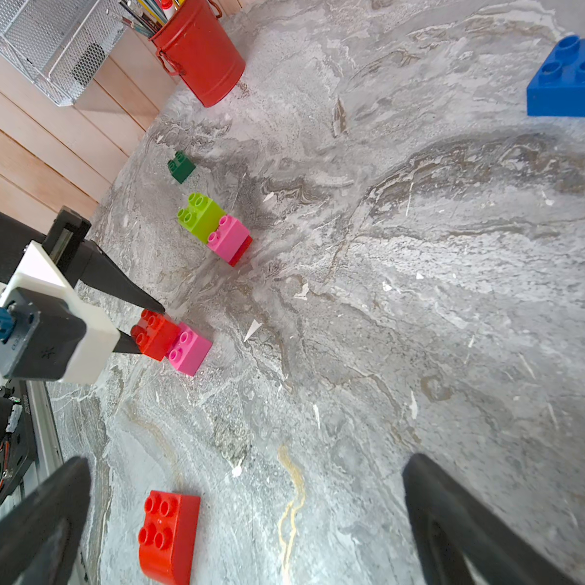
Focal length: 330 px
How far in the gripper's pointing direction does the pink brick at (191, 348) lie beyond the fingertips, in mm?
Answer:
163 mm
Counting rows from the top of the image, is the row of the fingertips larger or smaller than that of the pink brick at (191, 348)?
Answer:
larger
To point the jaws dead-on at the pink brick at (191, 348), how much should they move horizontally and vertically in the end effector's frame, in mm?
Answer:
51 mm left and 78 mm down
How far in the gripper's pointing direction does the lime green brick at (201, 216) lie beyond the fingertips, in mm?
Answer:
213 mm
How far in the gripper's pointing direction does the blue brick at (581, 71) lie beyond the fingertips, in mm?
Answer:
137 mm
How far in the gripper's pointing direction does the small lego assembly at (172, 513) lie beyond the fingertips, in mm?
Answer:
67 mm
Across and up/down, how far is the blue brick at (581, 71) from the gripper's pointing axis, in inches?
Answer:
7 in right and 4 in up
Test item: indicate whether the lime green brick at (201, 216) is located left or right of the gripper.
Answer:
left
